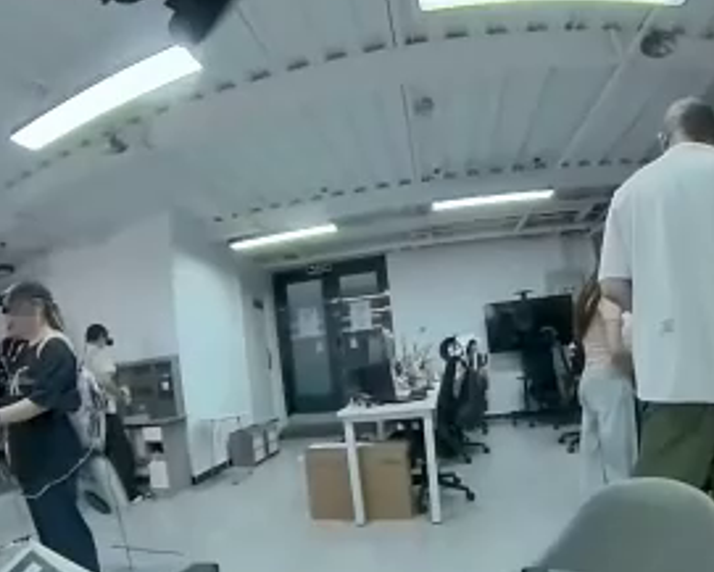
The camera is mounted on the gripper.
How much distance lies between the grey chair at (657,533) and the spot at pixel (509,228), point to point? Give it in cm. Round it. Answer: 485
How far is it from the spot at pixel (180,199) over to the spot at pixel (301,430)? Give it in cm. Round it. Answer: 330
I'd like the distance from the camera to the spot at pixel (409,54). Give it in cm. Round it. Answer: 240
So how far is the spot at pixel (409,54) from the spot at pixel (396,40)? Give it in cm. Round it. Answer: 12
